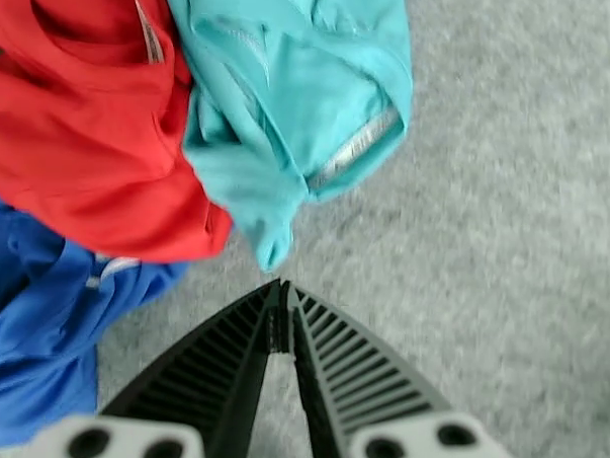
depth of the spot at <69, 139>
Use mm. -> 212
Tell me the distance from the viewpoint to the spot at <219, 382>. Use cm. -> 9.1
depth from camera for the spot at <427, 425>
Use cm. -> 7.5
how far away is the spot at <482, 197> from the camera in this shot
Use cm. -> 26.4
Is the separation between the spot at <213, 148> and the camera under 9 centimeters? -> no
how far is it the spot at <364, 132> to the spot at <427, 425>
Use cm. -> 20.6
